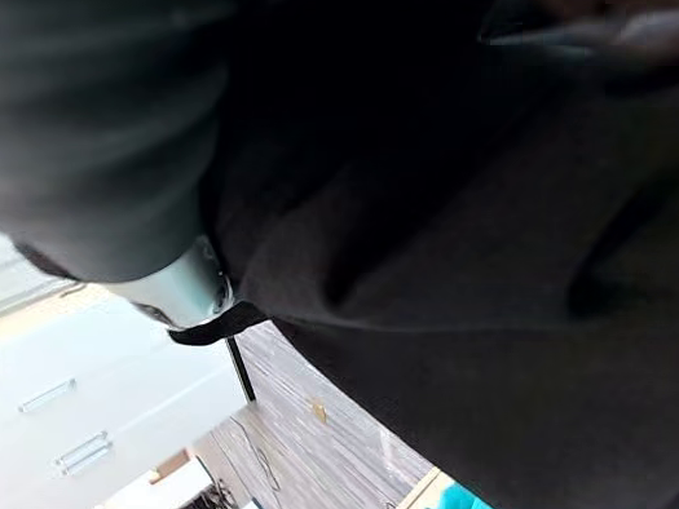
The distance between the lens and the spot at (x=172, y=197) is 6.9 centimeters.
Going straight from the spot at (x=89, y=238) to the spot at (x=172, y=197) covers 1.7 centimeters.
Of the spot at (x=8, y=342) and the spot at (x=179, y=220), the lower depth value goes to the spot at (x=179, y=220).
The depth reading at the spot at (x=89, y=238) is 6.8 centimeters.
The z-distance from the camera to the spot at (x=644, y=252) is 7.5 centimeters.
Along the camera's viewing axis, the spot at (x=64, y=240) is 6.7 centimeters out.
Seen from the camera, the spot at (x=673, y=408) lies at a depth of 8.1 centimeters.
